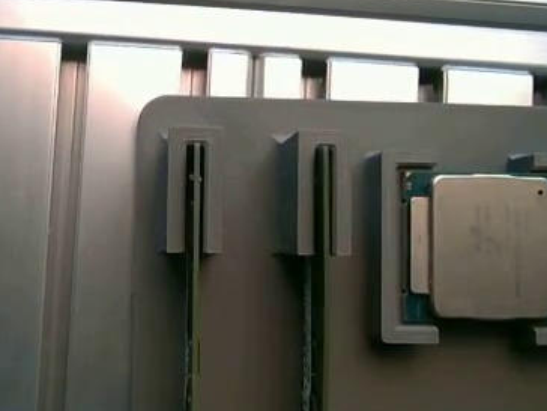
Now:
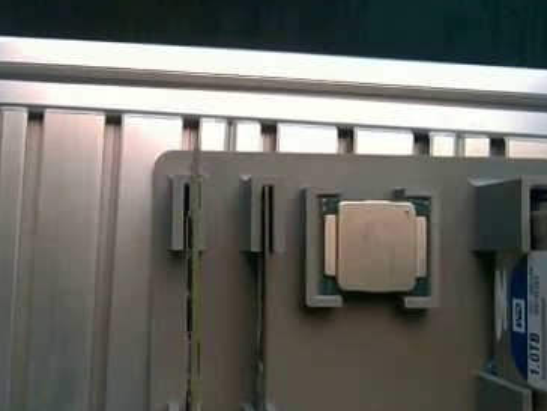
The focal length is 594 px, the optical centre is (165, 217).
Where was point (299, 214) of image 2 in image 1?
[368, 196]
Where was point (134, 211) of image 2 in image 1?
[106, 191]
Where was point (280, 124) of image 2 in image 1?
[331, 58]
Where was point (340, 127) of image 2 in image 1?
[422, 64]
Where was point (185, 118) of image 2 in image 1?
[186, 48]
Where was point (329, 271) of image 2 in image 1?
[418, 287]
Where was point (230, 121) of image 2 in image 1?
[255, 53]
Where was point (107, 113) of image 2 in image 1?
[65, 40]
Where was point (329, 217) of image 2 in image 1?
[417, 200]
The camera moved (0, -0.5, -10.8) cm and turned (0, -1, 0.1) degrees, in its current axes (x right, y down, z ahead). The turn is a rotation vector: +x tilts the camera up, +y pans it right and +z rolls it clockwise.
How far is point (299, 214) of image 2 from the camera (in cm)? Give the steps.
Same point in image 1: (368, 196)
Lens distortion: small
With the camera's turn undone = (368, 196) rotated by (0, 1, -0.1) degrees = (380, 196)
Shift in x = 380 - 299 = 81 px
Pixels from centre = 380 - 165 = 215 px
Depth = (focal length × move right - pixels from centre × move ahead) / shift = (594 × 0 - 215 × (-10.8)) / 81 = (0 - (-2322)) / 81 = 2322 / 81 = 28.7 cm
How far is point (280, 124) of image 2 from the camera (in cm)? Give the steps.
Same point in image 1: (331, 58)
Lens distortion: small
With the camera's turn undone = (331, 58) rotated by (0, 1, -0.1) degrees = (342, 57)
Shift in y = 57 - 124 = -67 px
Pixels from centre = 57 - 217 = -160 px
Depth = (focal length × move down - pixels from centre × move ahead) / shift = (594 × (-0.5) - (-160) × (-10.8)) / (-67) = (-297 - 1728) / (-67) = -2025 / (-67) = 30.2 cm
